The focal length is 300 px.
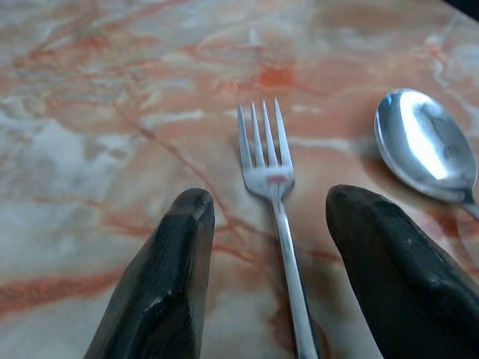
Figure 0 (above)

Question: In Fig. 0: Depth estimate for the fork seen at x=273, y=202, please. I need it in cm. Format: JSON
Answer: {"answer_cm": 12.9}

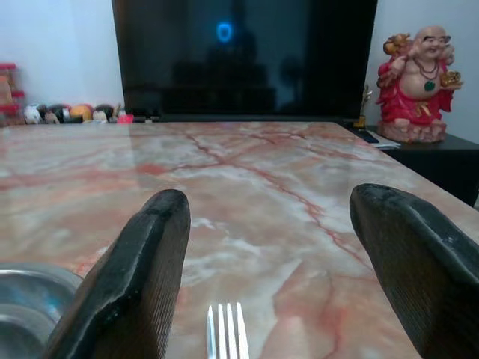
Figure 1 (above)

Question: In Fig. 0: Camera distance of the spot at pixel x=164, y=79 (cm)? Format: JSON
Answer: {"answer_cm": 21.2}

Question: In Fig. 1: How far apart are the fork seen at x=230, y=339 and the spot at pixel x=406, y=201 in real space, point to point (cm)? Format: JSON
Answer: {"answer_cm": 15.6}

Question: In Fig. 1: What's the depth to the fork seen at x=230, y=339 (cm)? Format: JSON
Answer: {"answer_cm": 19.1}

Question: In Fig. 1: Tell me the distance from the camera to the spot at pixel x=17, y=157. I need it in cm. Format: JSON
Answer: {"answer_cm": 55.2}

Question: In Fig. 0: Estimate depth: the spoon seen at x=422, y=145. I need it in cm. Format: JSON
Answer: {"answer_cm": 12.7}

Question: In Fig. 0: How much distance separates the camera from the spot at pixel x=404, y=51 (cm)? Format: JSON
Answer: {"answer_cm": 21.1}

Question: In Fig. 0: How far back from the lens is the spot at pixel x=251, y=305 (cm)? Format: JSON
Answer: {"answer_cm": 10.2}

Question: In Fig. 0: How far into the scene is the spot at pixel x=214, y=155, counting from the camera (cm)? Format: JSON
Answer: {"answer_cm": 15.4}

